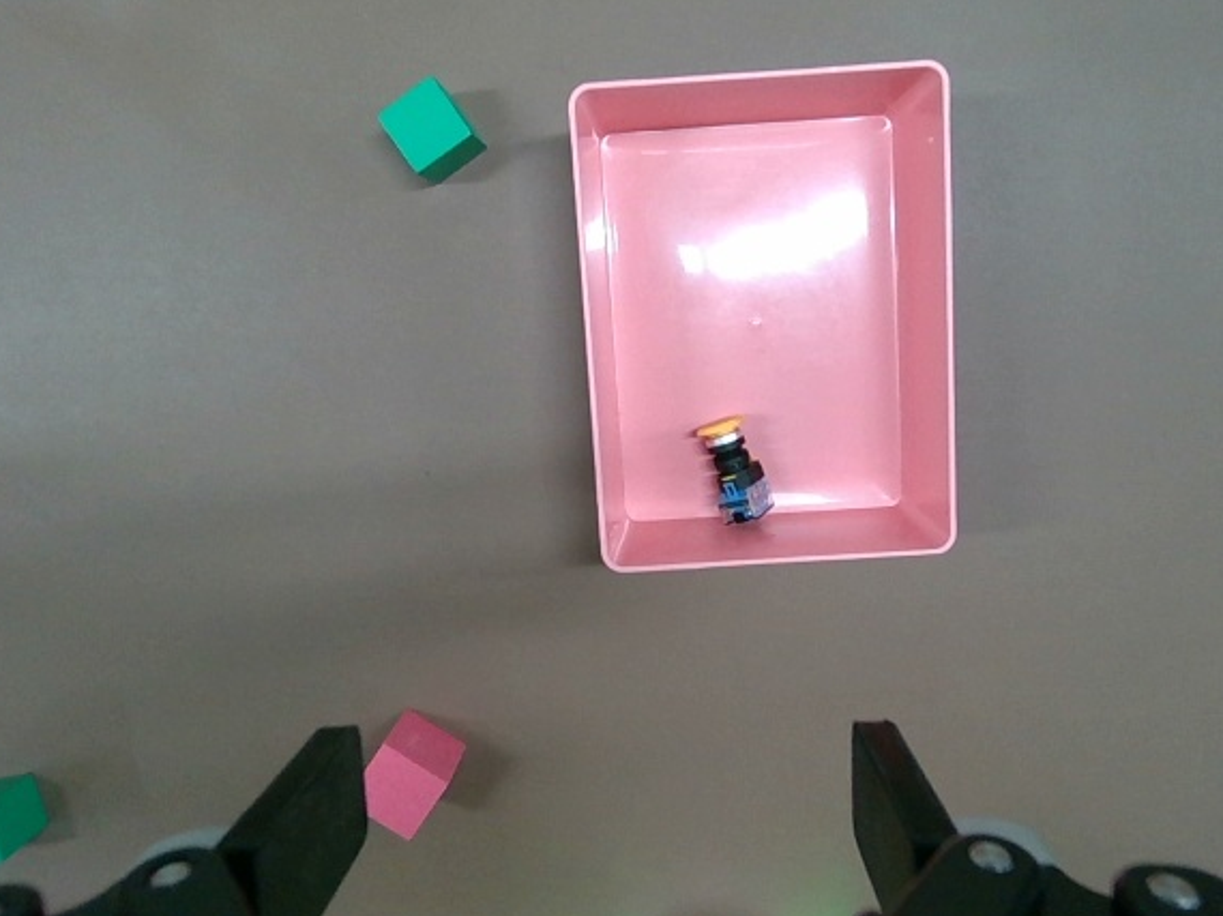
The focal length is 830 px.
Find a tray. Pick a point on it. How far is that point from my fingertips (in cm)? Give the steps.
Where the fingertips would meet: pixel (608, 736), depth ~ 16.4 cm
Tray: pixel (767, 78), depth ~ 52.7 cm
Forward = object depth - fingertip depth = 52.7 - 16.4 = 36.3 cm
Right of the fingertips ~ 7.7 cm
Down from the fingertips ~ -28.7 cm
Distance = sqrt(forward**2 + right**2 + down**2) = sqrt(36.3**2 + 7.7**2 + (-28.7)**2) = 46.9 cm
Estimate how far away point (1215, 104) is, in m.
0.61
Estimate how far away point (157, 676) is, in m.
0.69
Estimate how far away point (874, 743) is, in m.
0.14
